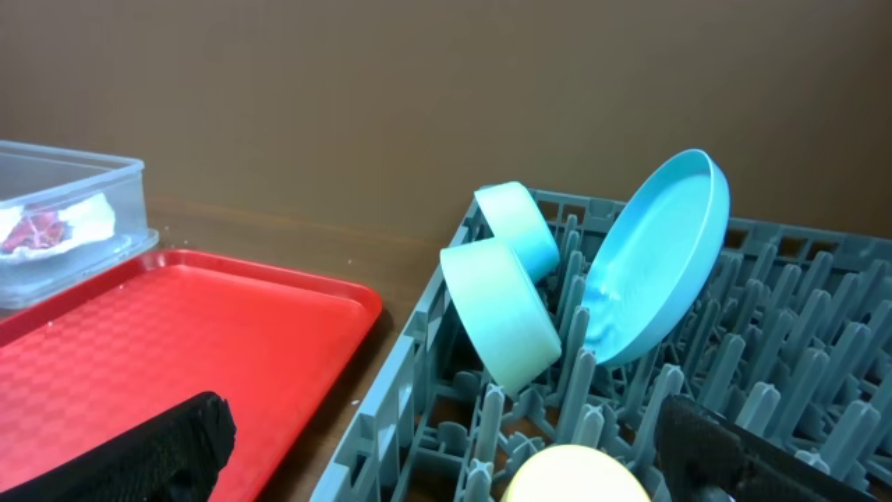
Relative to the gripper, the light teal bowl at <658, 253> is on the right.
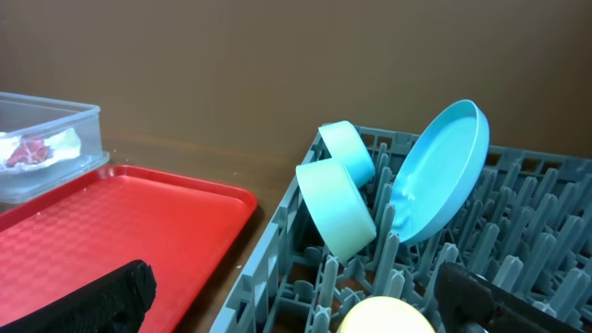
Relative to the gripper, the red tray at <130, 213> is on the left.
